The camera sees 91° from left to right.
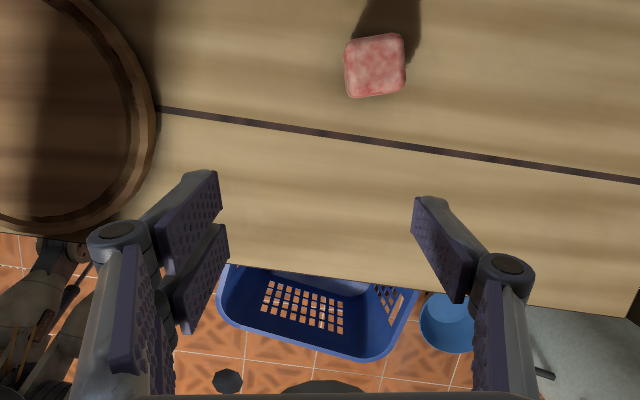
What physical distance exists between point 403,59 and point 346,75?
44mm

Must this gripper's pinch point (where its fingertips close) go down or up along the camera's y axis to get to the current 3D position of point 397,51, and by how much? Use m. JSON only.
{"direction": "up", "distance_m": 0.121}

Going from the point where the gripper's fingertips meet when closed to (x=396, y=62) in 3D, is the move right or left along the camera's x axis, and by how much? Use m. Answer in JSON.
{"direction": "right", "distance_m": 0.057}

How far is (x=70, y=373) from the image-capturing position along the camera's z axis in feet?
4.509

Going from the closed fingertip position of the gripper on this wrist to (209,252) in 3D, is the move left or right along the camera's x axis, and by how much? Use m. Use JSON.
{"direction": "left", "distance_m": 0.043}

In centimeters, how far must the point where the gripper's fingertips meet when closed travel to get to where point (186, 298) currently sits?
5.6

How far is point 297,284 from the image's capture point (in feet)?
4.007

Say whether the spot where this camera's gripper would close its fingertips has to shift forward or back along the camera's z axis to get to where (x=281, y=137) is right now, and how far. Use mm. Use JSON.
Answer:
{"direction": "forward", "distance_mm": 161}

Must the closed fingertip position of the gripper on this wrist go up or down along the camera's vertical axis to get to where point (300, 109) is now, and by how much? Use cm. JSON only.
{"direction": "up", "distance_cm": 9.5}

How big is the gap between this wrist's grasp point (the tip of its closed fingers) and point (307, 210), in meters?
0.181

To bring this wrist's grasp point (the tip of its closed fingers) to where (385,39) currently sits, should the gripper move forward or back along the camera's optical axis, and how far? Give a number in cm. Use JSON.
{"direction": "forward", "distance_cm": 9.8}

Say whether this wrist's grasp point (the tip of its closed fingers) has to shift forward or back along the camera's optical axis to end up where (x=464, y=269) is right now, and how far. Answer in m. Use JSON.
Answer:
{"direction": "back", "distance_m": 0.034}

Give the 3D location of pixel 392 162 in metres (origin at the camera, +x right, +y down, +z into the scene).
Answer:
(0.069, -0.036, 0.299)

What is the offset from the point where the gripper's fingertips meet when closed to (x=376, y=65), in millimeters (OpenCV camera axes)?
(43, -112, 102)

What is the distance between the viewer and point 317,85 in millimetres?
280

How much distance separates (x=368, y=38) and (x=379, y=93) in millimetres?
40

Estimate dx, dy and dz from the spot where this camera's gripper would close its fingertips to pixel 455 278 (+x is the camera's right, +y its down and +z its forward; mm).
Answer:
(45, 13, -30)

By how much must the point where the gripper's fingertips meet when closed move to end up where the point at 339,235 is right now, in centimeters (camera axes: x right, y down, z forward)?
(2.0, 2.4, 18.8)

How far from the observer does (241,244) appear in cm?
32.4

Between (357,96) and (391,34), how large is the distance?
0.049m
